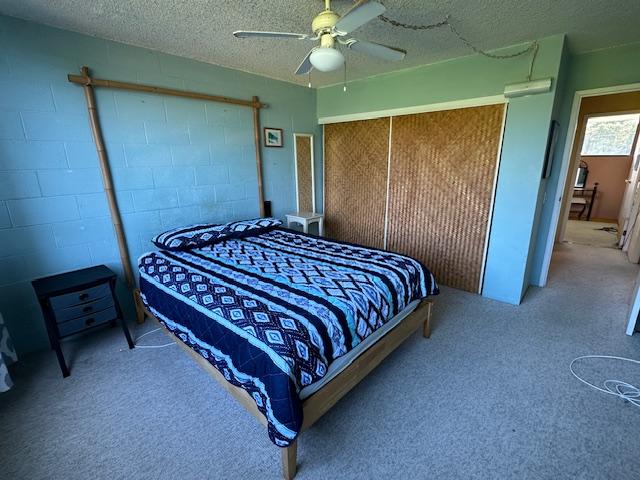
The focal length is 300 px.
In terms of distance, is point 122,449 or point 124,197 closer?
point 122,449

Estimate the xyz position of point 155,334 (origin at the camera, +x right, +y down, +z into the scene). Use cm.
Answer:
(-140, 81, 254)

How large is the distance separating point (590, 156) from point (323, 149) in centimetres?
672

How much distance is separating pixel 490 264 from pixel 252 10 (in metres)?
3.02

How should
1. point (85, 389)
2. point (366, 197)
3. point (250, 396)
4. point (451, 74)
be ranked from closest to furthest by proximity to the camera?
point (250, 396), point (85, 389), point (451, 74), point (366, 197)

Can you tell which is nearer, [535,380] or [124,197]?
[535,380]

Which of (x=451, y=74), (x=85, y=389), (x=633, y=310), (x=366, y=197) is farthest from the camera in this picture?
(x=366, y=197)

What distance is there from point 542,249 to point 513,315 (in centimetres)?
105

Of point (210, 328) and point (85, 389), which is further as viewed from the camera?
point (85, 389)

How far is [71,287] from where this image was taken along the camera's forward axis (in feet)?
6.71

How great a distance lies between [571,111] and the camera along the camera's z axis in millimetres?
2938

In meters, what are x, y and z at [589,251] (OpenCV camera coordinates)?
(4.15, 0.18, 4.59)

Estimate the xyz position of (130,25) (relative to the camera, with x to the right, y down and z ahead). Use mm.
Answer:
(-1370, -1551, 2154)

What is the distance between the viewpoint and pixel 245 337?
4.69 ft

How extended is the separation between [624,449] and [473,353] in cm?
87

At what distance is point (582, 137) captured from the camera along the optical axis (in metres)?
4.19

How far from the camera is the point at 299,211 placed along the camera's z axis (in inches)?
162

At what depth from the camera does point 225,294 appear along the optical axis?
5.73 ft

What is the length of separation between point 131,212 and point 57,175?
0.56 metres

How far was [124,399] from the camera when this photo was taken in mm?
1858

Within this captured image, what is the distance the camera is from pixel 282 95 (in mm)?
3641

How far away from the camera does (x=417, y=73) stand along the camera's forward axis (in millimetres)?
3158

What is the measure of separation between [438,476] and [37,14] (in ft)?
11.8
